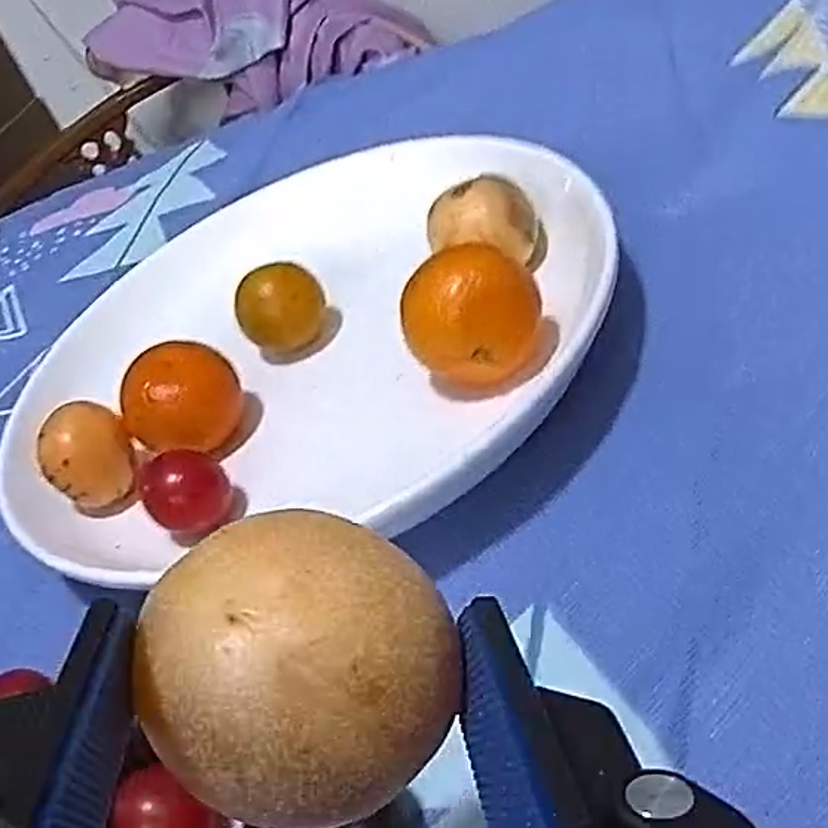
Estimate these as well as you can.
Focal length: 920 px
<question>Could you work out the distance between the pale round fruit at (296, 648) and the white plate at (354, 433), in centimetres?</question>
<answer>About 21.9 cm, straight-line.</answer>
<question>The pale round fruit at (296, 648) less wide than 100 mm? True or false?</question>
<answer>True</answer>
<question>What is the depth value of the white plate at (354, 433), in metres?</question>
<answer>It's about 0.325 m away.</answer>
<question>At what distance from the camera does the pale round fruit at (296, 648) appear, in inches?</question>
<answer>Its depth is about 4.3 in.</answer>
